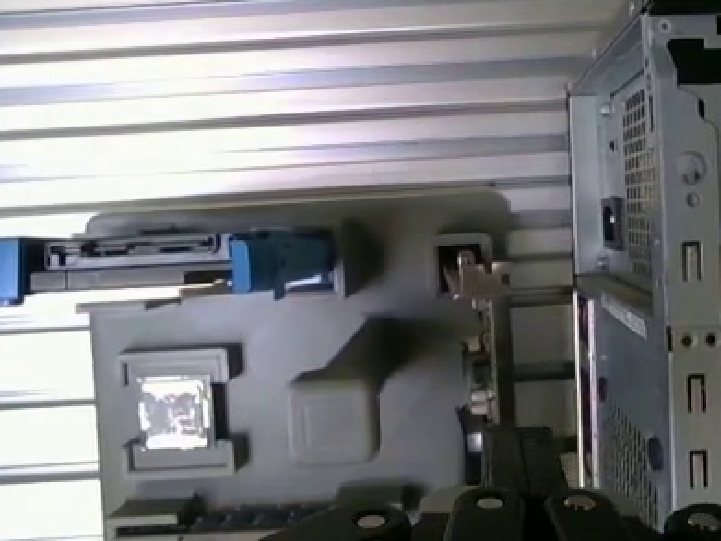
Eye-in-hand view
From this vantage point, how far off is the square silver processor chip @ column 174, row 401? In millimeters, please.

It's about 361 millimeters away.

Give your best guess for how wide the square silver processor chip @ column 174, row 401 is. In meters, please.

About 0.037 meters, judging by the image.

